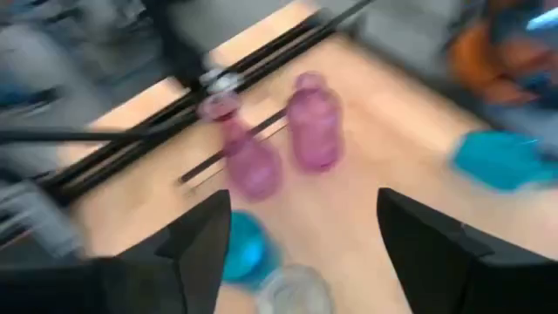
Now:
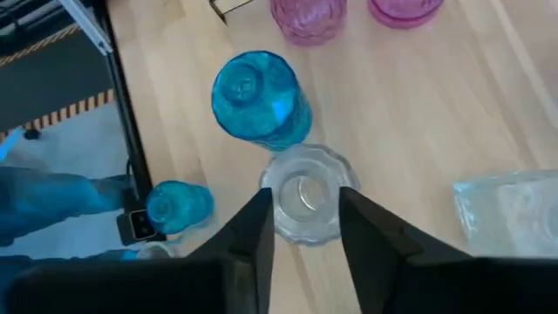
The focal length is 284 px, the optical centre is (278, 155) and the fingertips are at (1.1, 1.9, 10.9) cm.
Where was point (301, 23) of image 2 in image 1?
[253, 185]
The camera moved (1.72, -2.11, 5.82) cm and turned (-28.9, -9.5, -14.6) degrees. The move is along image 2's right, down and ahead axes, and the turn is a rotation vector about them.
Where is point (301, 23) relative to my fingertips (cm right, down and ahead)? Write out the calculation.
Same point in image 1: (253, 185)
Lens distortion: small, but the point shifts too little to triangulate reliably
Depth ≈ 24.1 cm
Right of the camera = (x − centre x) × depth ÷ focal length = (301 − 278) × 24.1 ÷ 284 = 2.0 cm
Down from the camera = (y − centre y) × depth ÷ focal length = (23 − 155) × 24.1 ÷ 284 = -11.2 cm
Offset = (right, down, depth) − fingertips = (2.0, -11.2, 24.1) − (1.1, 1.9, 10.9) = (0.9, -13.1, 13.2) cm
Would the fingertips close on that exact spot? no
